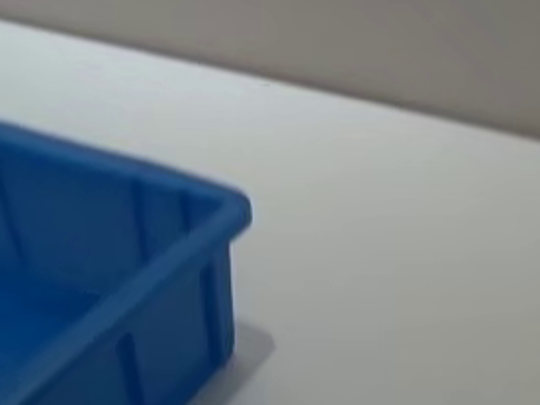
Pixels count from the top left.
closest between point x=511, y=312 and point x=173, y=376 ... Point x=173, y=376.
depth gap point x=77, y=108 vs point x=24, y=265 ... 16.4 centimetres.
Euclidean point x=77, y=108–point x=173, y=376 ... 29.2 centimetres.
point x=445, y=177 camera range ... 45.1 centimetres.
point x=16, y=147–point x=445, y=177 distance ... 23.4 centimetres.
point x=425, y=288 depth (from camera) ... 36.4 centimetres.
